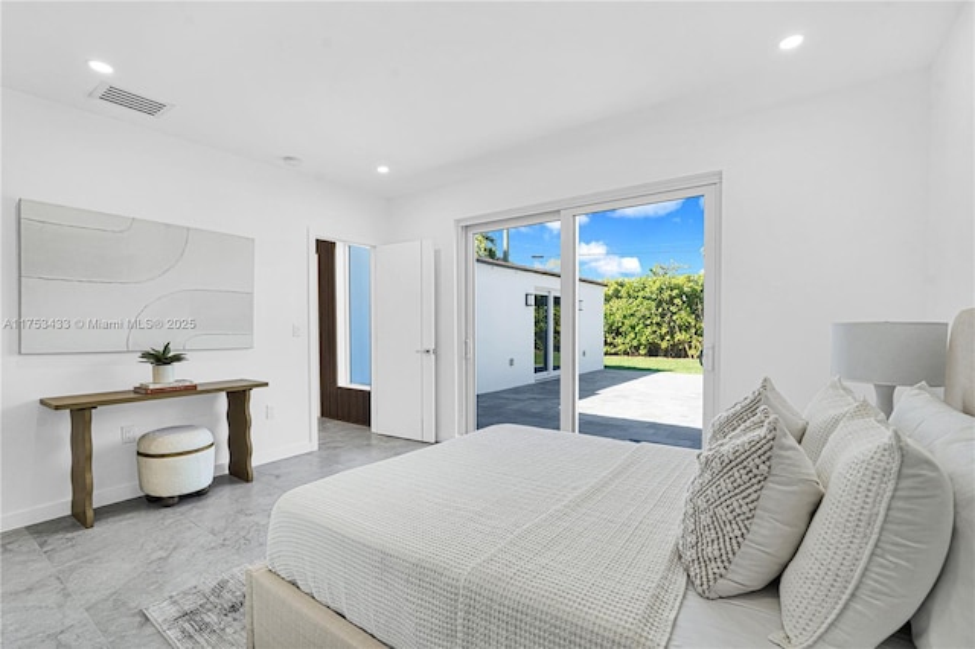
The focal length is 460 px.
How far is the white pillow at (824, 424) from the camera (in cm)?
144.5
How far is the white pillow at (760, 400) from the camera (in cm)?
149.2
